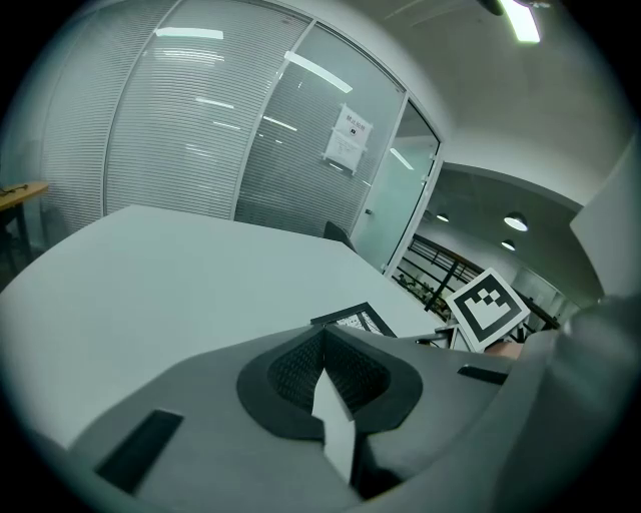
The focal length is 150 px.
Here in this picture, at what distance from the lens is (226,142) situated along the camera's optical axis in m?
0.79

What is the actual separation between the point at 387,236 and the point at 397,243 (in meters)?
0.20

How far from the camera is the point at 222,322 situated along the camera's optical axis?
0.638ft

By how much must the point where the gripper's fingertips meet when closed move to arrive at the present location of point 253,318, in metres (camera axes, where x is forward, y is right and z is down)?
(0.116, -0.122, 0.051)

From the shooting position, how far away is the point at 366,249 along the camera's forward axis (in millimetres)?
2659

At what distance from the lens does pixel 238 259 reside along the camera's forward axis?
348mm

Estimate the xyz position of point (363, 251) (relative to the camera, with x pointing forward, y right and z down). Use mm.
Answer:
(2713, 729, -49)

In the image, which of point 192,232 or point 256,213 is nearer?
point 192,232

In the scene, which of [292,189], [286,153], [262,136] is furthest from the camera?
[292,189]

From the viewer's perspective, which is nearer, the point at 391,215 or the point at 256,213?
the point at 256,213

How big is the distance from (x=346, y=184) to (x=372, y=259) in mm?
1558

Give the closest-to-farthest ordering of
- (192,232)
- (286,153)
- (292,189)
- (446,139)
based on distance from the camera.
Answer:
1. (192,232)
2. (286,153)
3. (292,189)
4. (446,139)

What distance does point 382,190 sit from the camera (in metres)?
2.26

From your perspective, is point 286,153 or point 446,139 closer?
point 286,153

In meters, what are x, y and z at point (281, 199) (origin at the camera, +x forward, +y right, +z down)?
(1.155, -0.331, -0.441)

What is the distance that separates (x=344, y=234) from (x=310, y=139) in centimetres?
81.5

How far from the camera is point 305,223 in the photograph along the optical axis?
4.425ft

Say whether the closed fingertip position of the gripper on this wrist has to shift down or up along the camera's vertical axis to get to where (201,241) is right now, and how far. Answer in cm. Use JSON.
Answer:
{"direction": "up", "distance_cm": 8.7}

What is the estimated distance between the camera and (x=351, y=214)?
4.980 feet

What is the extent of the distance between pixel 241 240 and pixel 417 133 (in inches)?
96.22

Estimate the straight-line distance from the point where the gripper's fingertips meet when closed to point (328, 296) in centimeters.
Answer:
24.8

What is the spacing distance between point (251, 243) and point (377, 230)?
2362 mm

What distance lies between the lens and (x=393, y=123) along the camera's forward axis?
3.899 ft

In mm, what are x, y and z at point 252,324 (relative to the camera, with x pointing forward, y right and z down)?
(215, -111, 111)

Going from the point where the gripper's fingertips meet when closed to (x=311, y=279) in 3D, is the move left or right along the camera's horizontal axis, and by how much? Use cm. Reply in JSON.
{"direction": "left", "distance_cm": 3.7}

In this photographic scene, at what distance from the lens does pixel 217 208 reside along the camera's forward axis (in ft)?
3.18

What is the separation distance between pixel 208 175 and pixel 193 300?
3.500ft
